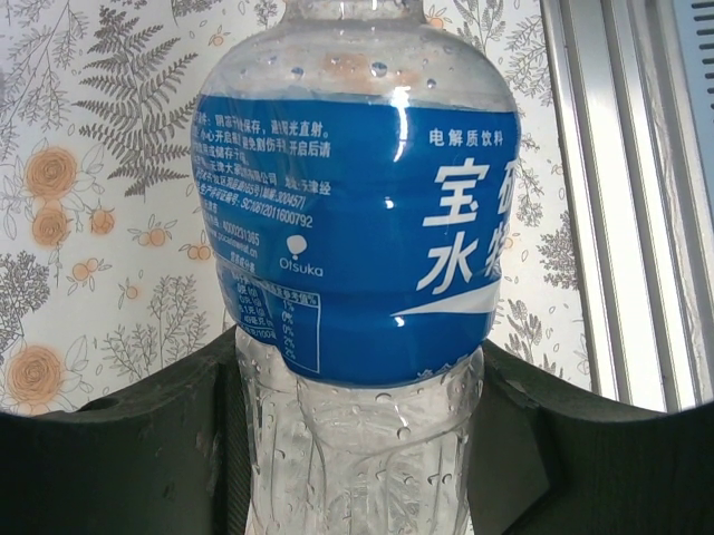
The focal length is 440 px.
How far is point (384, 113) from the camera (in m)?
0.057
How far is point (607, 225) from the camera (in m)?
0.296
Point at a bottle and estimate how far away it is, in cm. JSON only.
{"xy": [355, 133], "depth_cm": 5.7}
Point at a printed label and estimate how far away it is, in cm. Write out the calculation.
Pixel: (355, 216)
Endpoints: (340, 382), (357, 104)
Size in the image = sqrt((357 - 340)^2 + (382 - 104)^2) = 279 px
Real size ≈ 4.2 cm
Depth = focal length * real size / size in the image = 440 * 4.2 / 279 = 6.6 cm
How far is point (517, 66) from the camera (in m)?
0.314
